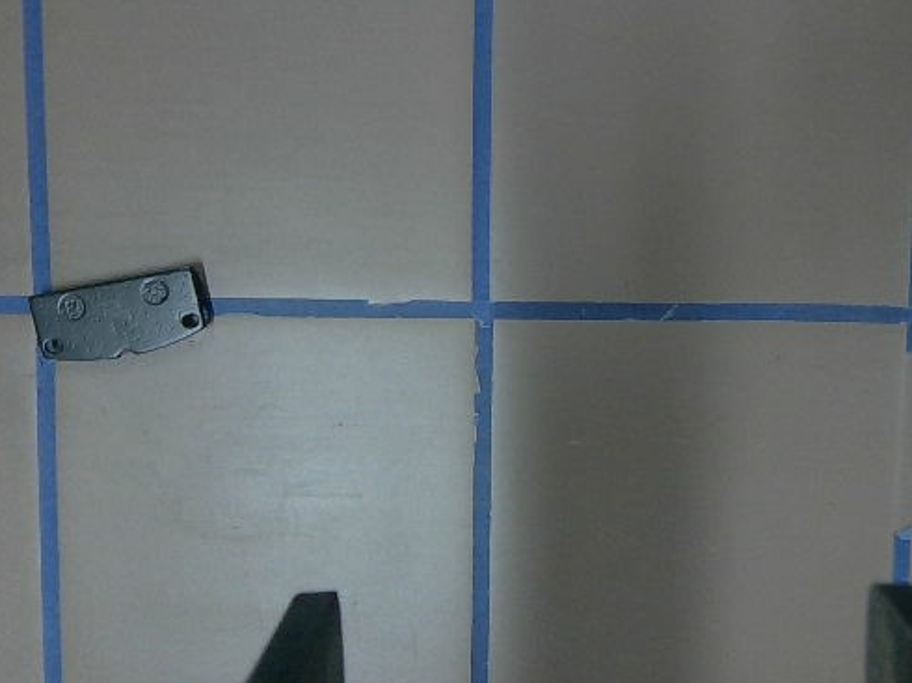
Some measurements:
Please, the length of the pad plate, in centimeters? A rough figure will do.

9

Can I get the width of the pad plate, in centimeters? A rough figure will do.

4

